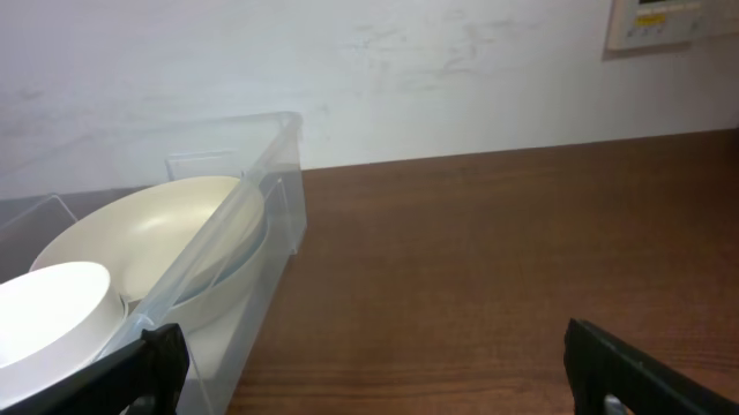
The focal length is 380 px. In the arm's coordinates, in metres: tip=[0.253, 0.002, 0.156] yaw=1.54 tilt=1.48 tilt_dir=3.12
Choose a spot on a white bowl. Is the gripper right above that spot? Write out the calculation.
White bowl: pixel (62, 307)
Going straight down, the gripper lands: below the image
Offset right in the image ≈ -0.162 m
Offset up in the image ≈ 0.073 m
Image right, in the arm's axes = (cos(yaw), sin(yaw)) = (cos(1.54), sin(1.54)) = (0.031, 1.000)
Image up, in the arm's axes = (-sin(yaw), cos(yaw)) = (-1.000, 0.031)
Move = offset right × image right + offset up × image up = -0.162 × (0.031, 1.000) + 0.073 × (-1.000, 0.031) = (-0.078, -0.160) m
Target = tip + move = (0.253, 0.002) + (-0.078, -0.160) = (0.175, -0.158) m
Length of the move = √((-0.078)² + (-0.160)²) = 0.178 m
Lined up (within 0.02 m)? 0.178 ≥ 0.02, so no
